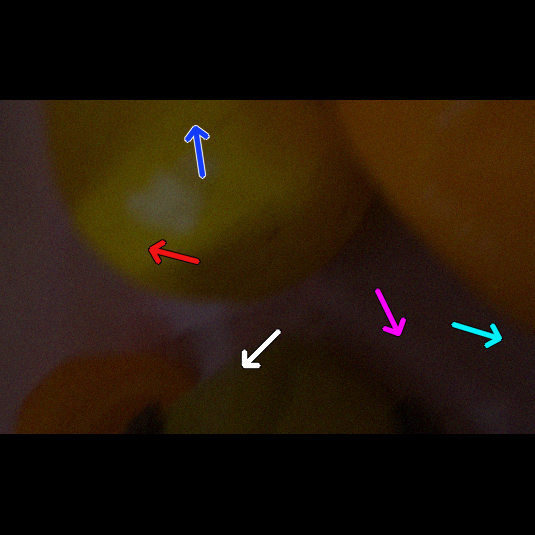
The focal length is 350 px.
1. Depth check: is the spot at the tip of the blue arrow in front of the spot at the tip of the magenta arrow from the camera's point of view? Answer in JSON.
{"estimate": true}
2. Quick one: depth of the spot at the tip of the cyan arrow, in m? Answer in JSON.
{"estimate_m": 0.089}
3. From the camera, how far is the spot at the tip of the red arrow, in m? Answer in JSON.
{"estimate_m": 0.069}
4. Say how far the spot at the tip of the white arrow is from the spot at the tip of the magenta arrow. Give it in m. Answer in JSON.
{"estimate_m": 0.047}
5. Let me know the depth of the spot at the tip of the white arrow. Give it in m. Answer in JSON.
{"estimate_m": 0.093}
